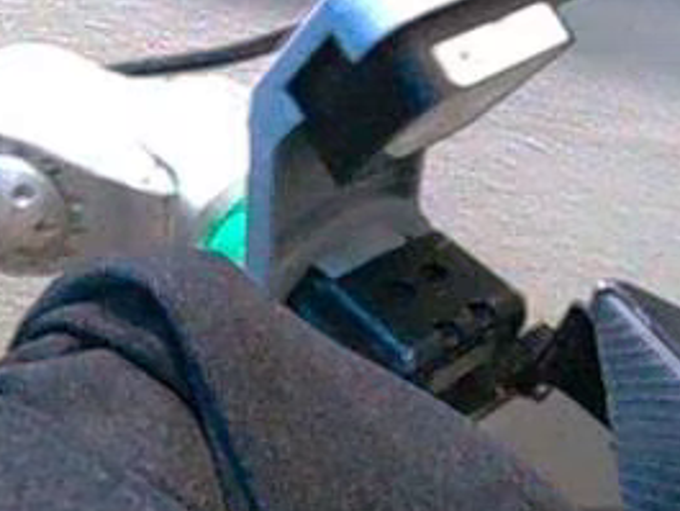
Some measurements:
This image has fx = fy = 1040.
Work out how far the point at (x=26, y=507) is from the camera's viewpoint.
8 centimeters or so.
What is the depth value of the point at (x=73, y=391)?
About 9 centimeters.
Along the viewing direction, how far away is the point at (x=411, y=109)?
Roughly 16 centimeters from the viewpoint.
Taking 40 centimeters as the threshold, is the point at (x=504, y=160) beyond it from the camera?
yes
